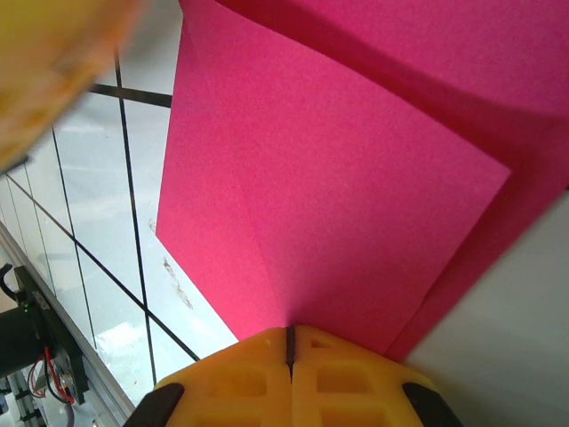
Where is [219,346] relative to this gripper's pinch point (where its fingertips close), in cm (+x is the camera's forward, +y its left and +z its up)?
(3.5, 2.6, -1.3)

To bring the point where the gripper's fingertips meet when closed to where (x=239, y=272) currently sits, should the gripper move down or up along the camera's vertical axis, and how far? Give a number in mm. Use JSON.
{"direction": "up", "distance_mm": 18}

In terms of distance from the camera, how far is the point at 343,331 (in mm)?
81

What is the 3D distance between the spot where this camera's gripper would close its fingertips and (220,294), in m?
0.034

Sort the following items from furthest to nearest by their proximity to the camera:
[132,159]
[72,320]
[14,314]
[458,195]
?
[14,314] → [72,320] → [132,159] → [458,195]

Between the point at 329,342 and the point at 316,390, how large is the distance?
0.70 inches

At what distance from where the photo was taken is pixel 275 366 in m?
0.069

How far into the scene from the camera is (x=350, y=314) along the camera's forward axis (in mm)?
78

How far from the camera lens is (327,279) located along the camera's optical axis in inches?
3.14

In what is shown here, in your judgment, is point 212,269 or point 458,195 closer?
point 458,195

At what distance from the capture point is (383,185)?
64 mm

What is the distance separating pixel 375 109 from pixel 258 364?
0.054 m

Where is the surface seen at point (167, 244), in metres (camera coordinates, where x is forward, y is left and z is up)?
(0.135, 0.045, -0.010)

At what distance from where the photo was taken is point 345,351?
7.5cm

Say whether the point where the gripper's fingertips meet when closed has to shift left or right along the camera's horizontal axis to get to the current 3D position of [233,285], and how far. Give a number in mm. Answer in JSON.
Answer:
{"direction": "left", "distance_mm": 18}

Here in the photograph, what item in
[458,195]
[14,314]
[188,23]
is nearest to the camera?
[458,195]

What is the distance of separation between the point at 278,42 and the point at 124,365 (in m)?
0.225

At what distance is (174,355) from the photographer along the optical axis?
6.32 inches

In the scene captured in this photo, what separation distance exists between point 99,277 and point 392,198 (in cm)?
20.5

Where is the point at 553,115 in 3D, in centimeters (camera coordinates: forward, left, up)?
(4.6, -3.6, 1.4)

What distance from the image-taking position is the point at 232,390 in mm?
72

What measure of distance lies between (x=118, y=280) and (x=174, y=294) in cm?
6.5

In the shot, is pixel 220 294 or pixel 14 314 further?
pixel 14 314

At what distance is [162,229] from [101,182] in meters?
0.058

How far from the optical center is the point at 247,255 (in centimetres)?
10.0

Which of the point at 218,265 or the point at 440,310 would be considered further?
the point at 218,265

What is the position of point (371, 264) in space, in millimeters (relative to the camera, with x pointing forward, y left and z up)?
(71, -18, -10)
